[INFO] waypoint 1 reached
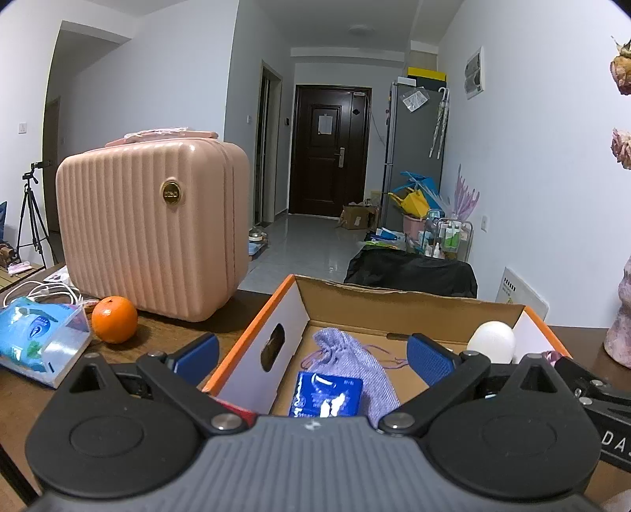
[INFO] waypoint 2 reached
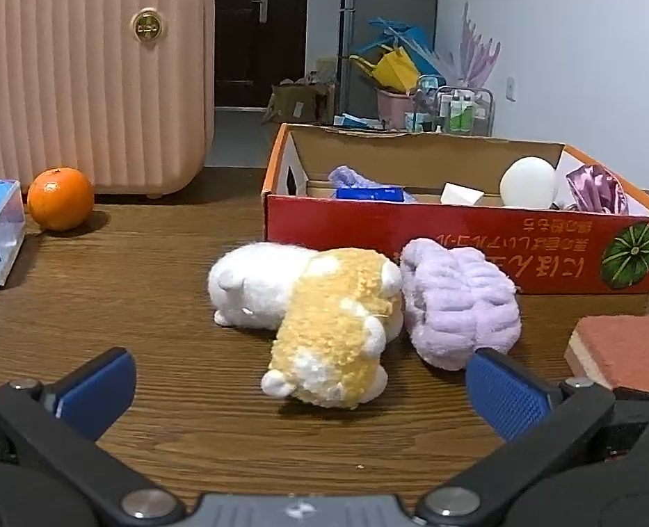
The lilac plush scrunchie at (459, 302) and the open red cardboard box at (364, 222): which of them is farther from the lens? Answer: the open red cardboard box
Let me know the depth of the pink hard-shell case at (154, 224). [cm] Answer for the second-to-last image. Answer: 31.6 cm or so.
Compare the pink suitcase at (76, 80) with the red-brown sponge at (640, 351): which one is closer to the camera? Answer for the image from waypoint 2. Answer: The red-brown sponge is closest.
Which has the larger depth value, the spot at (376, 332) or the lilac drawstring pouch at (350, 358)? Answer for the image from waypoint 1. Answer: The spot at (376, 332) is farther.
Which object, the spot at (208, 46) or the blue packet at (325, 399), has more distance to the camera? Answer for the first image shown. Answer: Looks like the spot at (208, 46).
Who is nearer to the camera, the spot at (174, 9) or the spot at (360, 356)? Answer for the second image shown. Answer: It's the spot at (360, 356).
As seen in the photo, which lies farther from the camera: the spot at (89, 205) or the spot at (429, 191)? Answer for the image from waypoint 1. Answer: My answer is the spot at (429, 191).
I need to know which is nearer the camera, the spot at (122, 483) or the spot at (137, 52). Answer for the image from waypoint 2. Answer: It's the spot at (122, 483).
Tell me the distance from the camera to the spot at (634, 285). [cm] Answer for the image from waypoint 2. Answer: 38.6 cm.
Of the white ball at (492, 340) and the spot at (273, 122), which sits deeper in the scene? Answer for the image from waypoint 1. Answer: The spot at (273, 122) is deeper.
